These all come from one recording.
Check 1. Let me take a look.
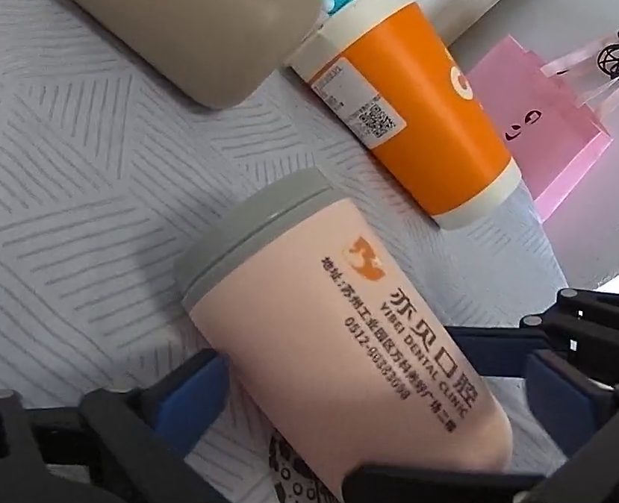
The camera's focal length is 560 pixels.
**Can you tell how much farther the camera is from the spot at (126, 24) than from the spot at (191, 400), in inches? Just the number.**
3.2

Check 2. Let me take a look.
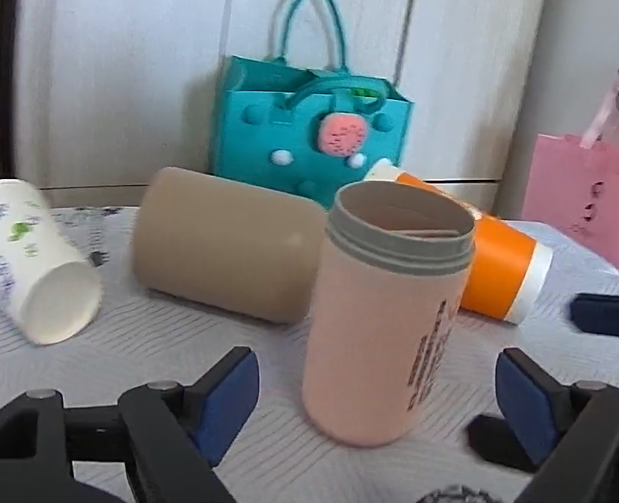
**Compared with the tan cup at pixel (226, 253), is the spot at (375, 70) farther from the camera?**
Yes.

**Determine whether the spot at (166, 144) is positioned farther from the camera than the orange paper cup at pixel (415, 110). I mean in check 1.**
No.

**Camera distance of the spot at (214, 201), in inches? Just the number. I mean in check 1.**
8.4

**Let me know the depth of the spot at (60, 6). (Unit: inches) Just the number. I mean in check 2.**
30.2

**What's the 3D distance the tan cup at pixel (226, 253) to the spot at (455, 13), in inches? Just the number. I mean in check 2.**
36.7

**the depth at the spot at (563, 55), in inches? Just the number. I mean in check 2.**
42.6

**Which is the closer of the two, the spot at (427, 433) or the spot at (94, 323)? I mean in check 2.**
spot at (427, 433)

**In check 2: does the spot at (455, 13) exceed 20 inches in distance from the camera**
Yes.

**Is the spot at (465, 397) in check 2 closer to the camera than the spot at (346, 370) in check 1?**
No.

